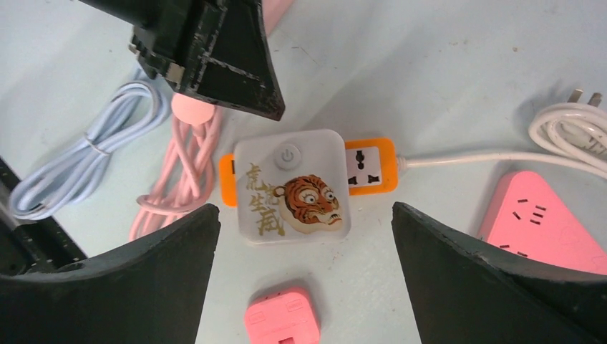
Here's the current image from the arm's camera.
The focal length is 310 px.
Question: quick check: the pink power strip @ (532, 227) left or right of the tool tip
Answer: right

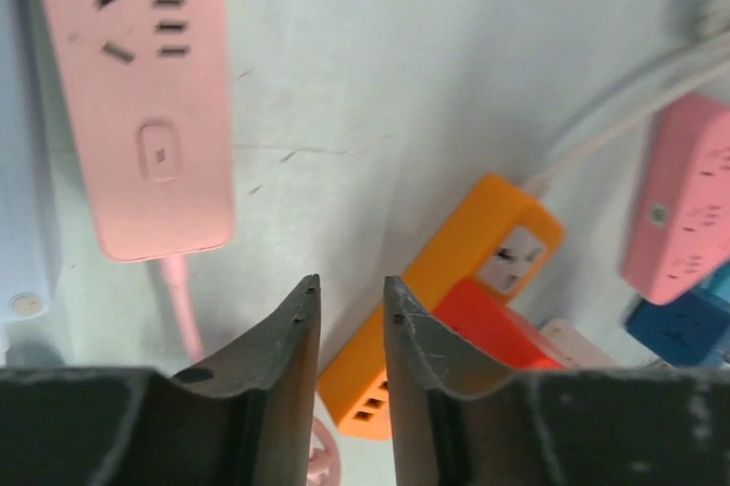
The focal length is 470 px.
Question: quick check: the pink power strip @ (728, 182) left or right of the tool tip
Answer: right

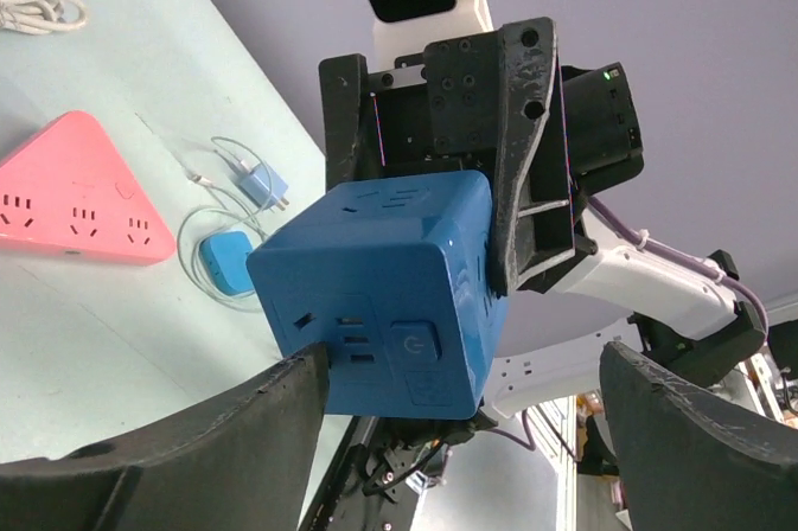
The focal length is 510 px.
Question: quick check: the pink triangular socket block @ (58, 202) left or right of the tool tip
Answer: left

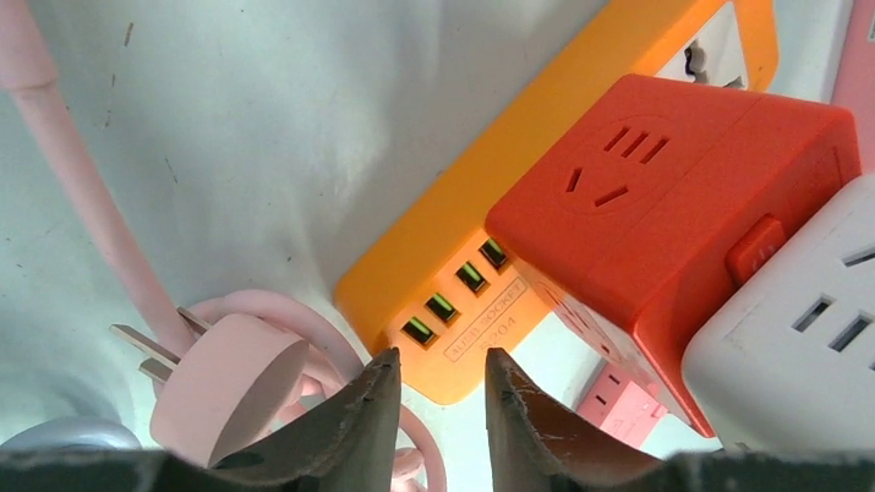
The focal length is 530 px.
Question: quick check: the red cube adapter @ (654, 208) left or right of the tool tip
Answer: right

